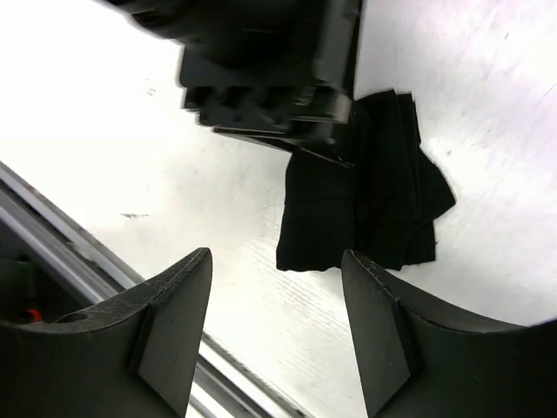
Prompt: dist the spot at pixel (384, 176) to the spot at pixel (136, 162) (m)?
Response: 0.205

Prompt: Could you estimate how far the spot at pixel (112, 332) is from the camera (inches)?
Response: 2.5

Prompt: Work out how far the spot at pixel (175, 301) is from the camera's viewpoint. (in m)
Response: 0.101

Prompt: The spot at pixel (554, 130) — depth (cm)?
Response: 18.8

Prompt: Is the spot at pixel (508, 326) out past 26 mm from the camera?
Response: yes

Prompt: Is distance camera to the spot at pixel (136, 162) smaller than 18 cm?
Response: no

